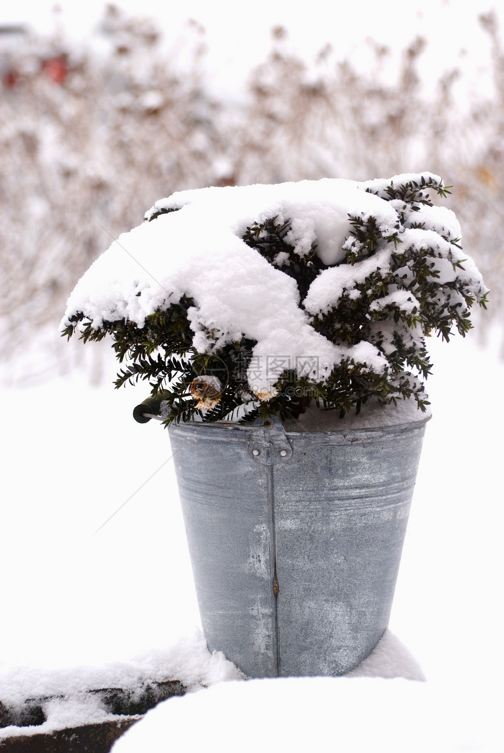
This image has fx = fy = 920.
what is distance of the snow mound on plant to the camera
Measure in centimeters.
97.0 centimetres
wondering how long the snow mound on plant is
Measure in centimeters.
40.4 centimetres
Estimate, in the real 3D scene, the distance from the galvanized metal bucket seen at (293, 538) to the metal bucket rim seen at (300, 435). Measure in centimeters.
12.3 centimetres
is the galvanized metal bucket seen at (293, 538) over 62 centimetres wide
Nope
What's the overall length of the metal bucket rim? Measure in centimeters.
28.3 centimetres
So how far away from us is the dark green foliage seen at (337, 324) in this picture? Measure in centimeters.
98.7 centimetres
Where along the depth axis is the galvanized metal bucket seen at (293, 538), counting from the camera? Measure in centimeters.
103.5 centimetres
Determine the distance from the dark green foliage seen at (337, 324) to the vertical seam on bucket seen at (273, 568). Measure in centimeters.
28.9 centimetres
